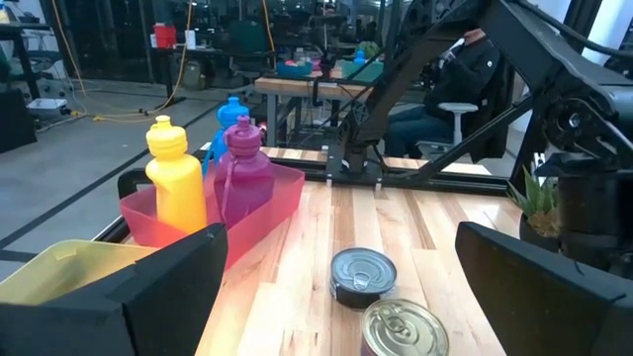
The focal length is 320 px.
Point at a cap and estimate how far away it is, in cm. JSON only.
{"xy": [165, 136], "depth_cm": 39.6}
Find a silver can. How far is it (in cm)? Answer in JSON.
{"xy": [403, 330], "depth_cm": 32.3}
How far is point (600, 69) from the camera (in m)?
0.292
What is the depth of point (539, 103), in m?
0.294
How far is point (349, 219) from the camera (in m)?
0.585
